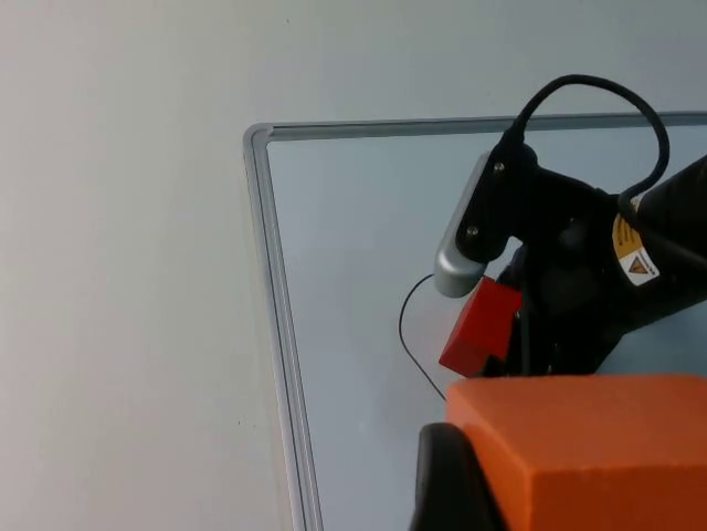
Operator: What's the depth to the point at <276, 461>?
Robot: About 41.5cm.
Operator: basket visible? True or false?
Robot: False.
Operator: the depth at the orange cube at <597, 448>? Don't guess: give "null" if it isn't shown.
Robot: About 9.7cm.
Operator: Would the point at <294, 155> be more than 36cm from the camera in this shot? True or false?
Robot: True.
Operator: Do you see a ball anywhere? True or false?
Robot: False.
